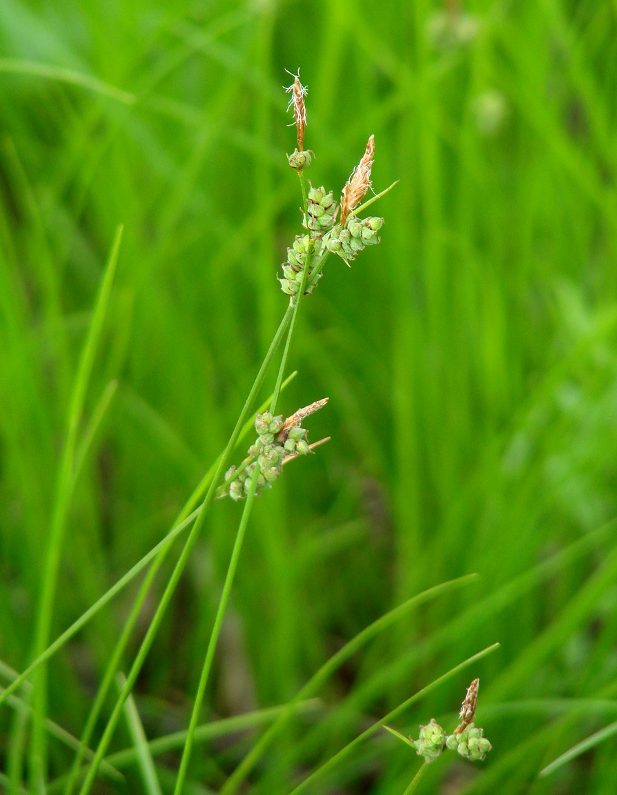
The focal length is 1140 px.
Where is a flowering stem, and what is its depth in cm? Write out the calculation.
Position in the image: (240, 542)
Edge pixels: (178, 794), (302, 179)
Span in pixels = √((302 − 178)² + (794 − 179)²) = 627 px
Real span ≈ 11.6 cm
Depth = focal length × real span ÷ span in pixels = 1140 × 11.6 ÷ 627 = 21.1 cm
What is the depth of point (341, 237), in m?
0.194
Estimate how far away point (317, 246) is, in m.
0.197
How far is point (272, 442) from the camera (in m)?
0.208
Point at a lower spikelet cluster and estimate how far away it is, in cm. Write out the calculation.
Position in the image: (311, 240)
Edge pixels: (290, 295), (330, 191)
Span in pixels = √((330 − 290)² + (295 − 191)²) = 111 px
Real span ≈ 1.9 cm
Depth = focal length × real span ÷ span in pixels = 1140 × 1.9 ÷ 111 = 19.5 cm
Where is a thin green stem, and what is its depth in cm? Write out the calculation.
Position in the image: (61, 513)
Edge pixels: (33, 783), (121, 226)
Span in pixels = √((121 − 33)² + (783 − 226)²) = 564 px
Real span ≈ 13.2 cm
Depth = focal length × real span ÷ span in pixels = 1140 × 13.2 ÷ 564 = 26.7 cm
